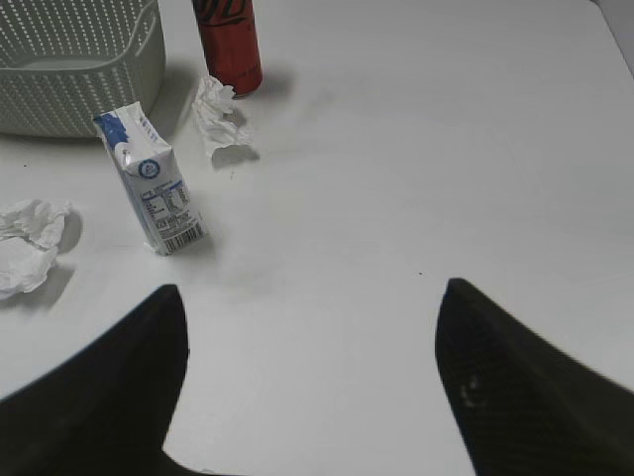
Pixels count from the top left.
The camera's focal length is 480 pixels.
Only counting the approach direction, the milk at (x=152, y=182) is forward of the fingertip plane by 23 cm.
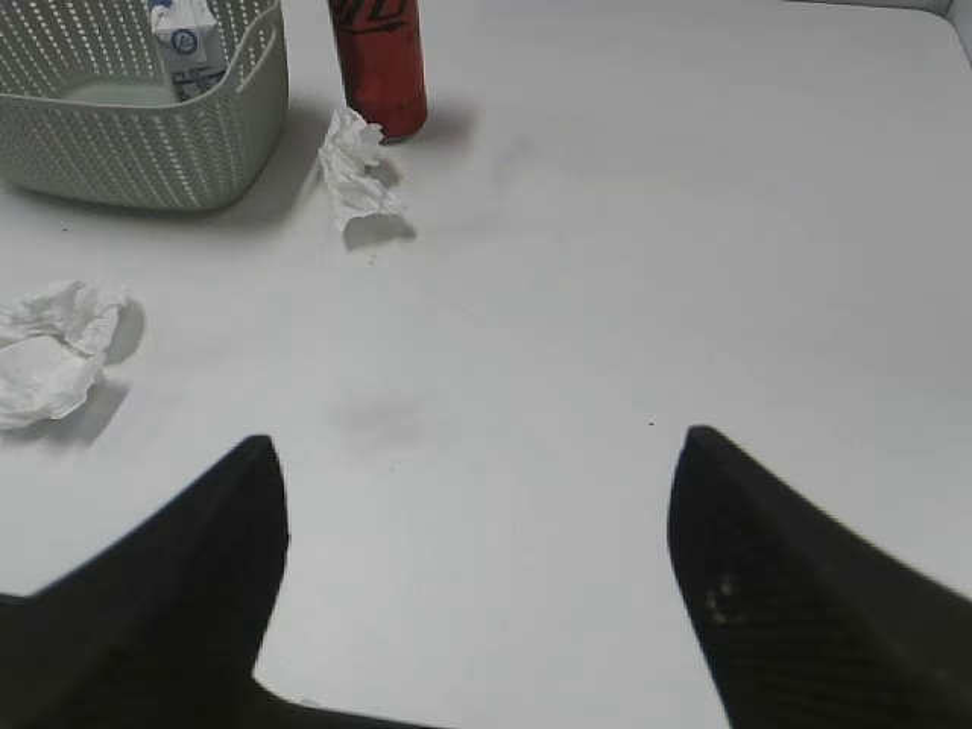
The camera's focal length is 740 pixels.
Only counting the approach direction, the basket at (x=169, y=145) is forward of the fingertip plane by 35 cm.
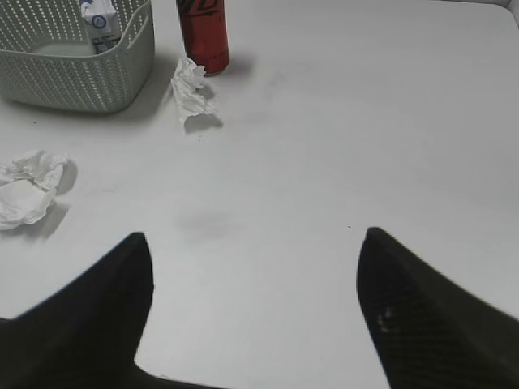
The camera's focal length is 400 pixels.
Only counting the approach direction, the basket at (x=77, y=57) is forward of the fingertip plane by 34 cm.
